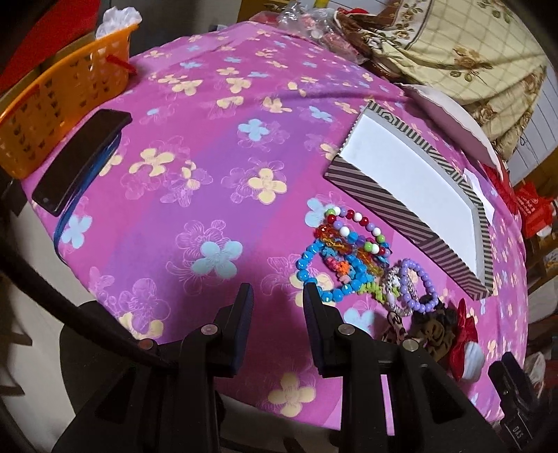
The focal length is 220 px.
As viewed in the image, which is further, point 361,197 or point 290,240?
point 361,197

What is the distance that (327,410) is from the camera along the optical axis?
0.135 meters

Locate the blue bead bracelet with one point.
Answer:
[314, 275]

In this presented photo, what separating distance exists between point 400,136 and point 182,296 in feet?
1.396

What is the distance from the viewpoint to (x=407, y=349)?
2.44 inches

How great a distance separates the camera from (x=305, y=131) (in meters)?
0.266

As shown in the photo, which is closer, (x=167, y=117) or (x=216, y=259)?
(x=216, y=259)

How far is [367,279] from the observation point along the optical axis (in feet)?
0.620

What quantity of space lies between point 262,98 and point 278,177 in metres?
0.144

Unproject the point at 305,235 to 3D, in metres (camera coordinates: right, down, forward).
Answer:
(0.025, 0.001, 0.199)

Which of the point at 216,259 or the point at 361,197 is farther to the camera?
the point at 361,197

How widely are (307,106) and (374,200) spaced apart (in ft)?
0.638

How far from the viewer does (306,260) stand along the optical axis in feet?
0.591

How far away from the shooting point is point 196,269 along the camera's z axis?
16.1 centimetres

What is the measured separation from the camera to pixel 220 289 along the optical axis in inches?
6.29

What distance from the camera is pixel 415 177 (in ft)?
0.975

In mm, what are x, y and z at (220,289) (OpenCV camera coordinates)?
(-46, 43, 160)

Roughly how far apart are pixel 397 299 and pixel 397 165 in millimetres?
213
